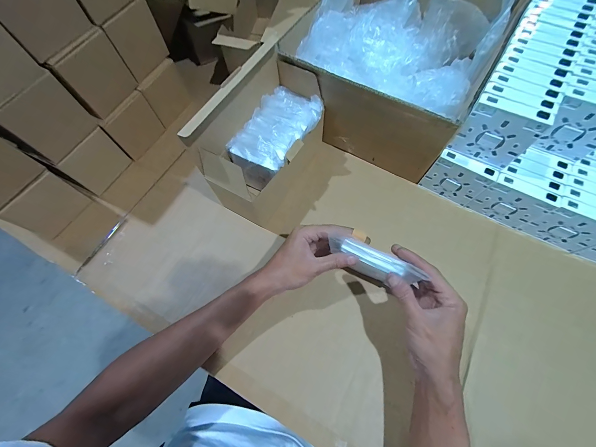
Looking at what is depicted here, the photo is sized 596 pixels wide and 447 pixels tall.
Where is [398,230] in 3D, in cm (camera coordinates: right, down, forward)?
(17.2, 1.1, 43.8)

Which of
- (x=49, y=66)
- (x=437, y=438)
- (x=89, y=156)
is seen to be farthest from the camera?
(x=89, y=156)

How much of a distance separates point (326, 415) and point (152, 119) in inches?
23.09

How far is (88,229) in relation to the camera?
454 mm

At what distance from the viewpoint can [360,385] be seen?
1.166ft

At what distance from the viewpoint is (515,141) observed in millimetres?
342

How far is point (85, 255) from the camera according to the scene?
0.44 m

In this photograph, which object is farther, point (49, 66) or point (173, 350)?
point (49, 66)

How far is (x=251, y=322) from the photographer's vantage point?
388 millimetres

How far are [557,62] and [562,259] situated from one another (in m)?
0.30

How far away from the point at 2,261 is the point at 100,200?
52.54 inches

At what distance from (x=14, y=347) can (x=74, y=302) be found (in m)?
0.25

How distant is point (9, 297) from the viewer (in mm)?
1182

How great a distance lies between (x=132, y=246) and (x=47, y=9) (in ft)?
1.13

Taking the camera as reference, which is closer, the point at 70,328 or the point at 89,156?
the point at 89,156

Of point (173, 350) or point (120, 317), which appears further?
point (120, 317)

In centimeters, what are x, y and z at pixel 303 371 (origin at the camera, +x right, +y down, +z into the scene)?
(0.8, 21.3, 36.8)

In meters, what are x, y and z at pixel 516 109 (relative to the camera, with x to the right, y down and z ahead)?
(0.271, -0.142, 0.318)

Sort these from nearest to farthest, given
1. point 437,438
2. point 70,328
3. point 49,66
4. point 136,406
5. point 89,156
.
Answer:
point 437,438 → point 136,406 → point 49,66 → point 89,156 → point 70,328

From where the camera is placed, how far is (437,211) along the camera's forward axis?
445mm

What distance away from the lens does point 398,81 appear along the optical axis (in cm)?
42.8

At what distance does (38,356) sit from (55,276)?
13.25 inches

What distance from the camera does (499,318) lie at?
1.280ft
